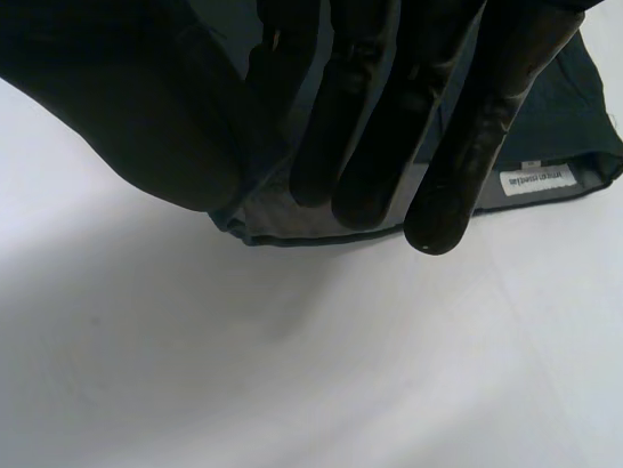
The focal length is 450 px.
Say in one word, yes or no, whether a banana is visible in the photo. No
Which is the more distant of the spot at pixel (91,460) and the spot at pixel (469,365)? the spot at pixel (469,365)
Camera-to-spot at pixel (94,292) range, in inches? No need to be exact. 8 inches
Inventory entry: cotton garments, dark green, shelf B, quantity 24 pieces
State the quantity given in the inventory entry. 24 pieces
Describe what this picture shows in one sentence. Black robotic fingers reach over a dark piece of fabric with a small white label, lying on a plain white surface.
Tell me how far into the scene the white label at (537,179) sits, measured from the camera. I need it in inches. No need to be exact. 13 inches
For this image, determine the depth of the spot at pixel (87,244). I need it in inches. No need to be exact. 8 inches
